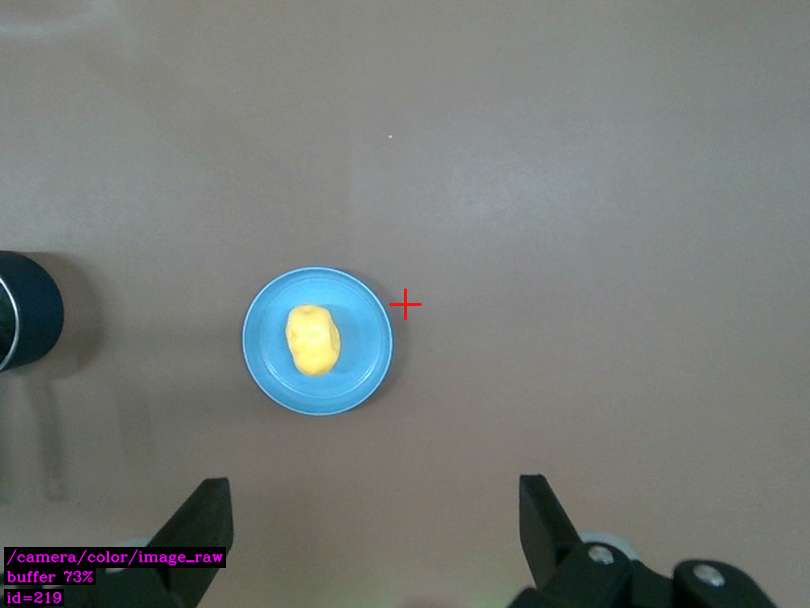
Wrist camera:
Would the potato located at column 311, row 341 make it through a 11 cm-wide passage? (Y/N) Y
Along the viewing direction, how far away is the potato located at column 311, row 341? It's roughly 60.5 cm from the lens.
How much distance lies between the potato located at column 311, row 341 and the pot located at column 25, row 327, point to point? Around 35.2 cm, point to point.
